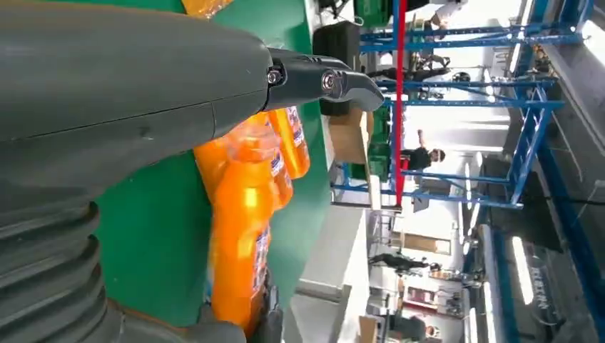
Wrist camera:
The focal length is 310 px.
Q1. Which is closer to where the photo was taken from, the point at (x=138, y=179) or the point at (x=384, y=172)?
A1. point at (x=138, y=179)

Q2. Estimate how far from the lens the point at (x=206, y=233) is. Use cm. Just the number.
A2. 48.8

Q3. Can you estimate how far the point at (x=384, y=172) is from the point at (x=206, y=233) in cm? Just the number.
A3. 296.2

